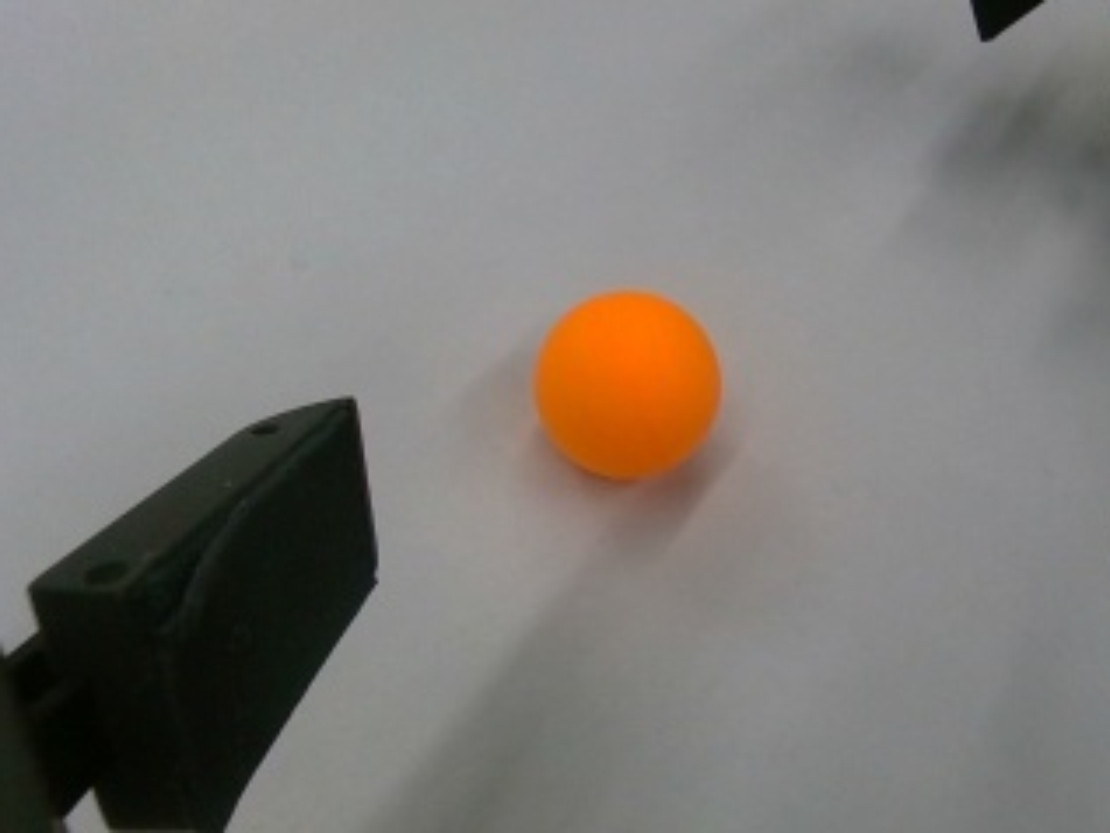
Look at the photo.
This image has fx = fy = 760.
> Does a 6 centimetres opening suffice to grasp the orange ball across its width?
Yes
